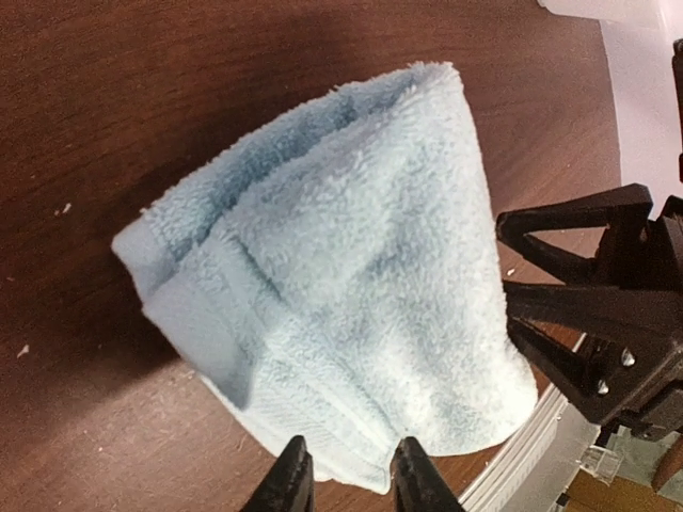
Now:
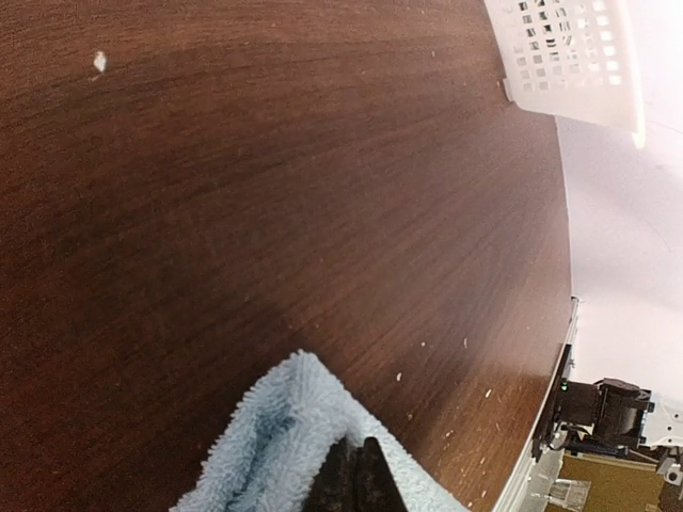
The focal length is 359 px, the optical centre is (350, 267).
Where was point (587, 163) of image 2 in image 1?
[640, 100]
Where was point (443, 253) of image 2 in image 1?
hidden
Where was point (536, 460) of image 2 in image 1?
[570, 399]
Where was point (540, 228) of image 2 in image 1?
[580, 139]
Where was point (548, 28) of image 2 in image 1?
out of view
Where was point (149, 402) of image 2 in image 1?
[159, 106]
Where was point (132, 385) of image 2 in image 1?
[150, 90]
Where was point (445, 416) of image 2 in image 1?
hidden
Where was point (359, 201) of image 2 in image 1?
[359, 18]
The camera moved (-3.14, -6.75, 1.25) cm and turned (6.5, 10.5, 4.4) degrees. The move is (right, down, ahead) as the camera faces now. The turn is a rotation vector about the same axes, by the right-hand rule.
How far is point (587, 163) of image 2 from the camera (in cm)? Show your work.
Same point in image 1: (640, 100)
Lens distortion: too large to triangulate
Depth by eye: about 44.8 cm
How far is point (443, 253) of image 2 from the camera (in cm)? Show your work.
Same point in image 1: hidden, so can't triangulate
Depth by eye: about 17.3 cm
